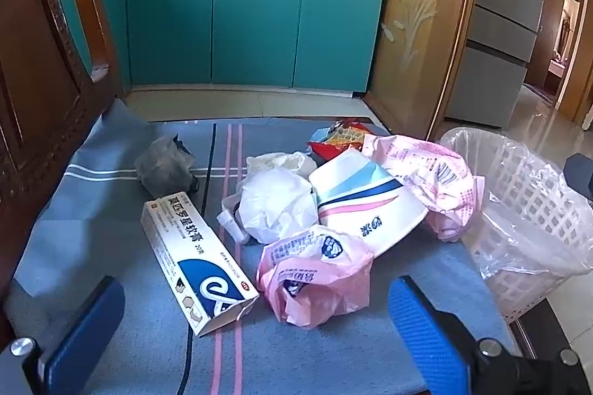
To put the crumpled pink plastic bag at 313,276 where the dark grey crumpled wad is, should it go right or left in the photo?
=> left
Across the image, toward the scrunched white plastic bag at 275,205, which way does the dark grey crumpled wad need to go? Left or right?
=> right
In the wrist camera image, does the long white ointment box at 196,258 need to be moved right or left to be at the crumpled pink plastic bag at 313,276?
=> right
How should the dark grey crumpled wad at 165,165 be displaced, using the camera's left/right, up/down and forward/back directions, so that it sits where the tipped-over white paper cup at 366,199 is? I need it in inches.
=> right by 7.0, down by 1.3 and back by 2.3
